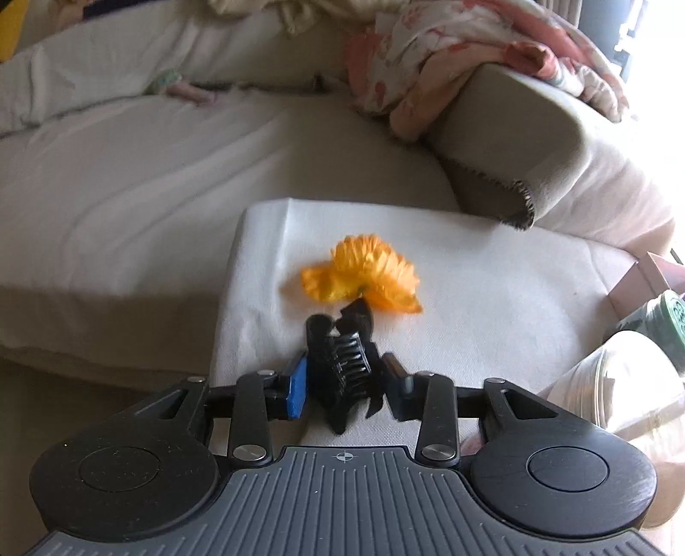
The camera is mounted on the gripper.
How far does the spot at x=164, y=431 lie from the point of view of this shot, in inches? 2.4
Given the orange fabric flower near x=364, y=274 and the spot at x=454, y=146, return the one closer to the camera. orange fabric flower near x=364, y=274
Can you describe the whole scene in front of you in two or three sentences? My black gripper is over a pale, cloth-covered surface, with a black clip-like object between its fingers and an orange artificial-looking flower just beyond. Clear containers, one with a green lid, stand at the right. Behind is a sofa draped in light fabric, with a pink and white patterned cloth bundled on its arm and bright light coming from the right.
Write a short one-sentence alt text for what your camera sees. A robot gripper with a black clip-like object between its fingers near an orange flower, with a fabric-covered sofa behind.
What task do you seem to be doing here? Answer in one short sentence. I seem to be handling a black hair-claw-like item between my gripper's fingers, near an orange flower on a pale surface.
How do the white cloth-covered table near x=492, y=300 and the spot at x=206, y=491 compare, which is closer to the camera? spot at x=206, y=491
